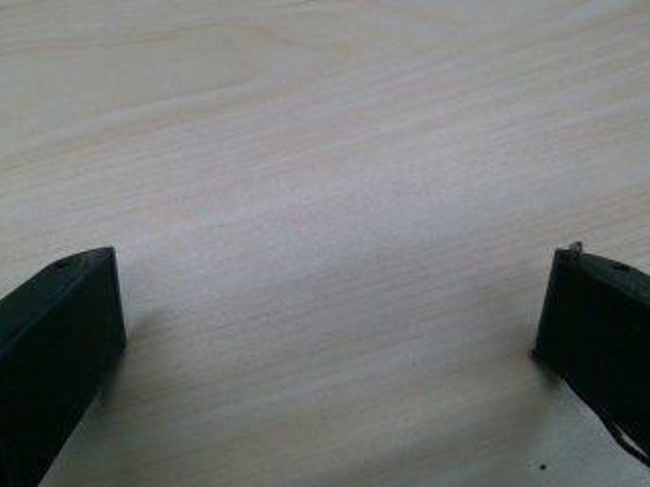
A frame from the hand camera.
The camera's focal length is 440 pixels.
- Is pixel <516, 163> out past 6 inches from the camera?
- no
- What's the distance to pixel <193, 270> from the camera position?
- Roughly 0.103 meters from the viewpoint.
